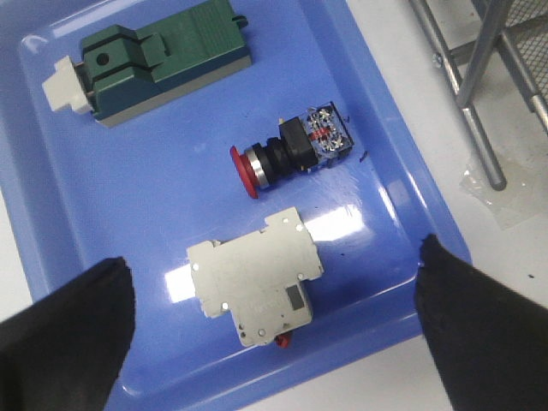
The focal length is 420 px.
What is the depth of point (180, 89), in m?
0.302
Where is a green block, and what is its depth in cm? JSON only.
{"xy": [163, 56], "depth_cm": 28.6}
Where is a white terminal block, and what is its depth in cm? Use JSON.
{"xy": [258, 287], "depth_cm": 24.9}
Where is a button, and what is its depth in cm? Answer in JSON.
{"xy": [291, 154], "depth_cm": 26.6}
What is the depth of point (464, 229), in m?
0.278
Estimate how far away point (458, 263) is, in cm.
9.3
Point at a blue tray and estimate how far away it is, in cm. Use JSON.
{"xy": [51, 215], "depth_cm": 29.7}
